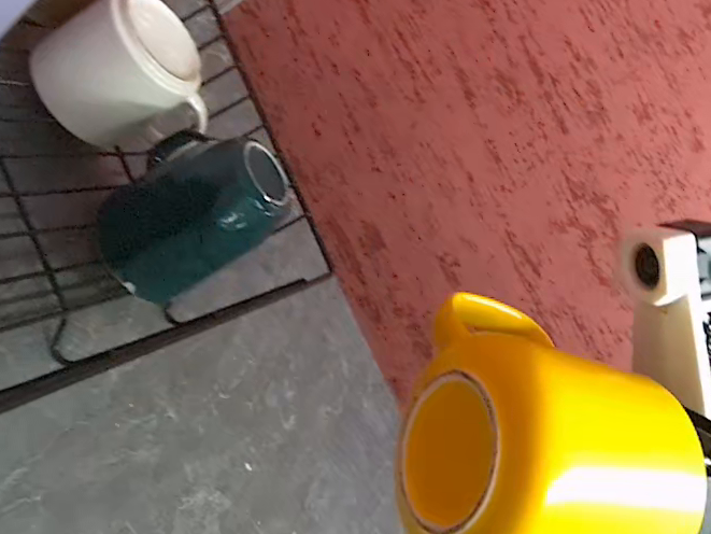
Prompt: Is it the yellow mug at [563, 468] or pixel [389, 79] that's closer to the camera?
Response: the yellow mug at [563, 468]

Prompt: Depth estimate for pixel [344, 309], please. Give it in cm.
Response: 83.6 cm

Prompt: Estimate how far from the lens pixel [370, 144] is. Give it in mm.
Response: 878 mm

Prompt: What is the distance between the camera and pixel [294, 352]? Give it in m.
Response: 0.721 m

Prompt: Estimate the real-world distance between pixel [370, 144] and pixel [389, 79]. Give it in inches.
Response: 3.0 in

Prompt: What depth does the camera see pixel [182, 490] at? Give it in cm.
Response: 53.8 cm

